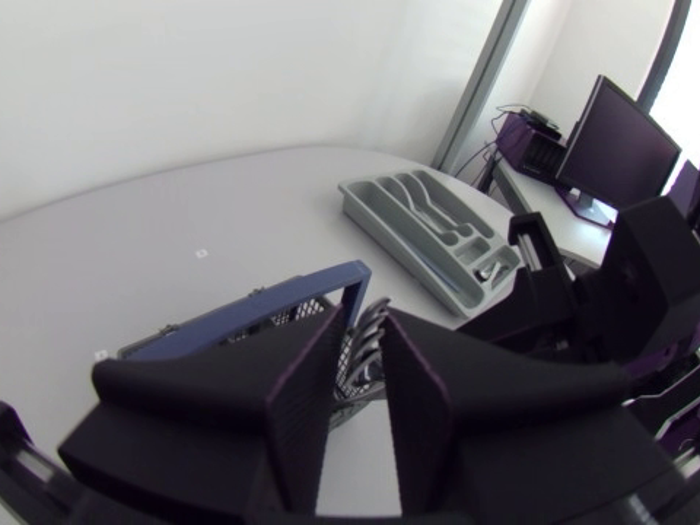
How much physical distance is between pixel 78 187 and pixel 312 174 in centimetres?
54.2

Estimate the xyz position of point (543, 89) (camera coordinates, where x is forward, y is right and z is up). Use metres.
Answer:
(1.655, 1.249, 1.097)

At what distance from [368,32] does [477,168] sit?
41.49 inches

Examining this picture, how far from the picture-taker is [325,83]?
0.76 m

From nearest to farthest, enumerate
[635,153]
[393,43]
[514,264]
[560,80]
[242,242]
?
[242,242] → [514,264] → [393,43] → [635,153] → [560,80]

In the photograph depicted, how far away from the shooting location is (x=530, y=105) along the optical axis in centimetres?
177.0

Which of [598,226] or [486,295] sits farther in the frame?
[598,226]

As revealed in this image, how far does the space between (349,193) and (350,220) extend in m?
0.06

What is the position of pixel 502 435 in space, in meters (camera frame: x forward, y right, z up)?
(0.038, 0.021, -0.025)

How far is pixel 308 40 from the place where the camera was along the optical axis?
0.63 meters

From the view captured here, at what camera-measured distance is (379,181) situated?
0.72m

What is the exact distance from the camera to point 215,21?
46.6 cm

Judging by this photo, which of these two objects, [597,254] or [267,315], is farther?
[597,254]

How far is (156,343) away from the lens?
0.17 metres

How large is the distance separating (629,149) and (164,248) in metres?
1.53

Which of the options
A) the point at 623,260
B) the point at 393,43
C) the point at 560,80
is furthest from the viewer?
the point at 560,80

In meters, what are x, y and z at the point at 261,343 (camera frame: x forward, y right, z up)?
(0.069, -0.019, -0.018)

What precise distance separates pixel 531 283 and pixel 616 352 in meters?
0.05

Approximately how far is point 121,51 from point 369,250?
1.971ft

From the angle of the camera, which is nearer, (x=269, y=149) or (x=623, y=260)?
(x=623, y=260)

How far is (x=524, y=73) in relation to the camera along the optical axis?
57.34 inches

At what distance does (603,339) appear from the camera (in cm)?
10.3

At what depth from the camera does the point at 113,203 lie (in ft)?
1.66
